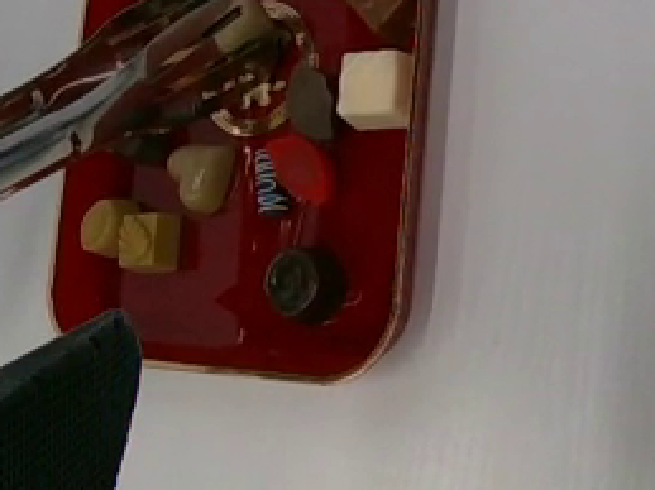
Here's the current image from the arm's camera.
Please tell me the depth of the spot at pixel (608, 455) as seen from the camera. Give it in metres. 0.30
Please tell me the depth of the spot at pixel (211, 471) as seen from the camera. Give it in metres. 0.39
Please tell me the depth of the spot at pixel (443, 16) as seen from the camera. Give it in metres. 0.36
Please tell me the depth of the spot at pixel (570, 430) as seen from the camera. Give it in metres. 0.31
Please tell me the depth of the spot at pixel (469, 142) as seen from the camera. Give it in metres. 0.34
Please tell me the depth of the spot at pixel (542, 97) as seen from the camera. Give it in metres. 0.33
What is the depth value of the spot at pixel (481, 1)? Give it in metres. 0.35
